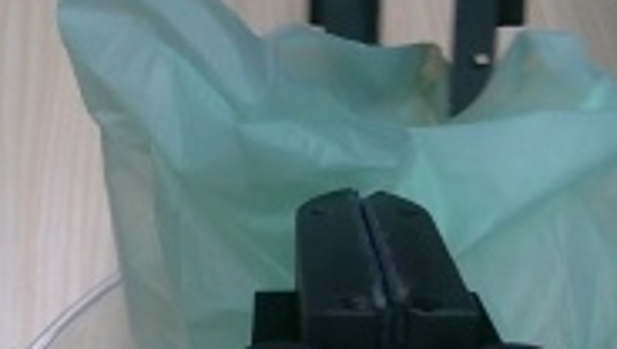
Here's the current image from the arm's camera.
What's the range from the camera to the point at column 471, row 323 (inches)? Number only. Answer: 3.2
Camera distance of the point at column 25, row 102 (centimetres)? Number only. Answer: 41.9
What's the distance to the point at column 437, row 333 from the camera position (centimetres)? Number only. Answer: 8.1
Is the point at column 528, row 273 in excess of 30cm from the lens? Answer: No.
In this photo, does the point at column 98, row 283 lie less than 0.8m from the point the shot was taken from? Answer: Yes.
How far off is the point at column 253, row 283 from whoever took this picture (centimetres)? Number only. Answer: 15.5
